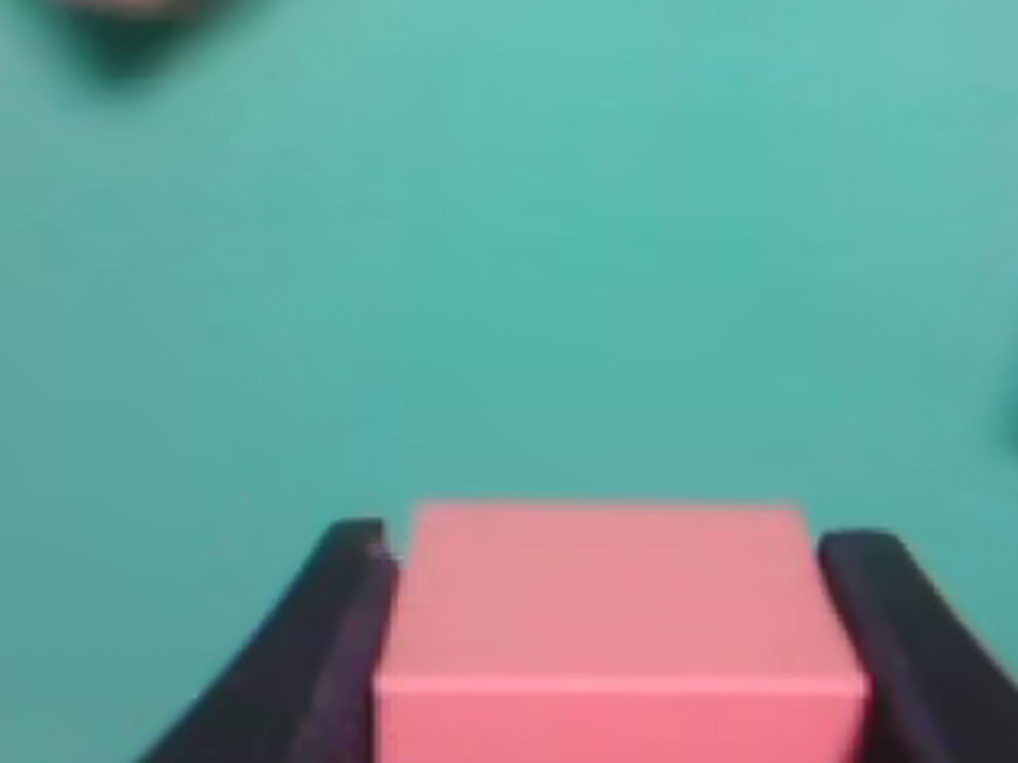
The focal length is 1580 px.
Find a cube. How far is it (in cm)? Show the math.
Pixel: (622, 693)
Edge pixels: (376, 756), (854, 756)
Size in the image = 854 - 376 = 478 px
Physical size ≈ 3.0 cm
Depth = focal length * physical size / size in the image = 1580 * 3.0 / 478 = 9.9 cm
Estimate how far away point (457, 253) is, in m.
0.249
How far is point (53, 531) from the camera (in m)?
0.260
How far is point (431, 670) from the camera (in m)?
0.100
